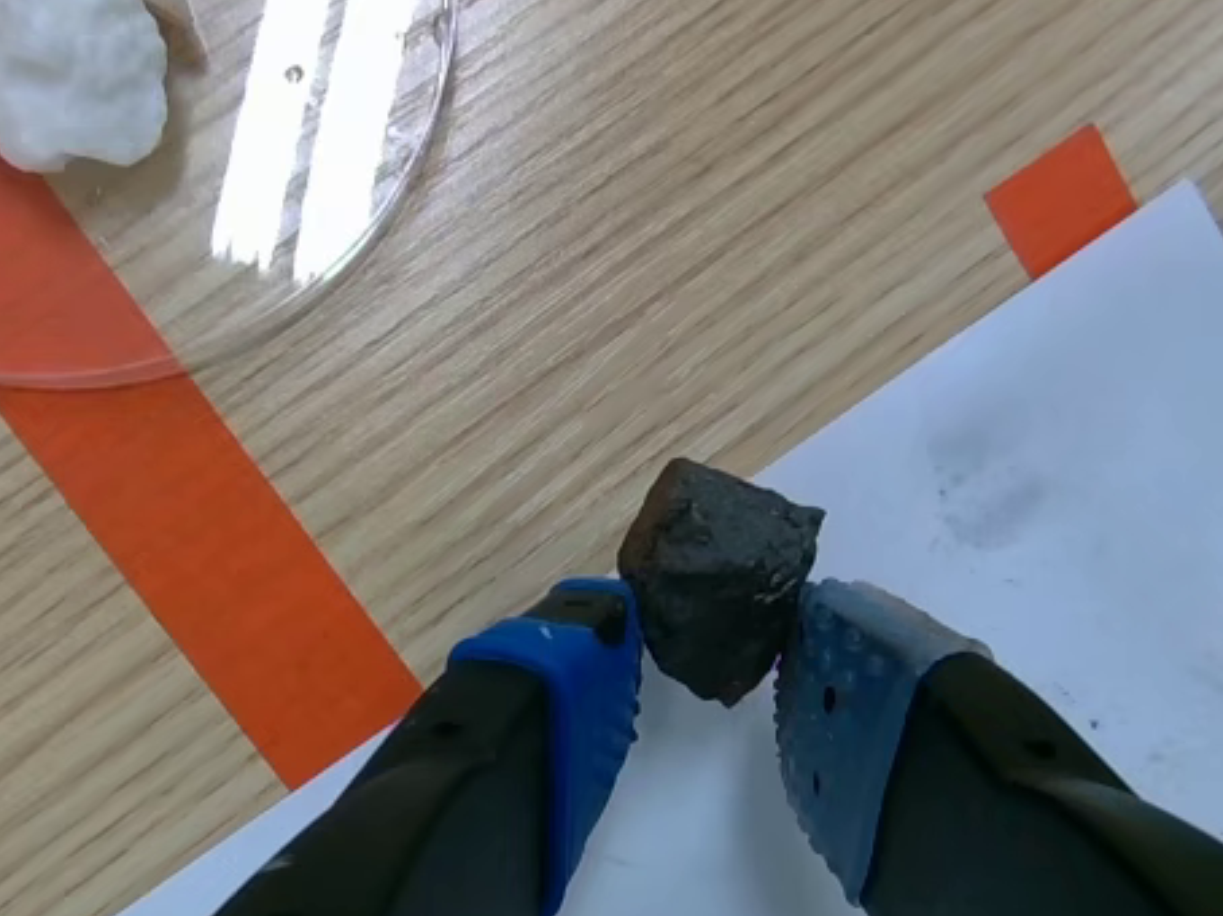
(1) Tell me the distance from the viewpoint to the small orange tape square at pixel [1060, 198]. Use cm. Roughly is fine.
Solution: Approximately 14 cm.
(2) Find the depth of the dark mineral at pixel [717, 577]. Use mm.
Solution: About 132 mm.
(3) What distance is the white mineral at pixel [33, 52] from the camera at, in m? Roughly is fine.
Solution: Estimated at 0.11 m.
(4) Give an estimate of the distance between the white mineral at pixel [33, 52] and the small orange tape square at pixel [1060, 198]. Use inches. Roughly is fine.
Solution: About 5 in.
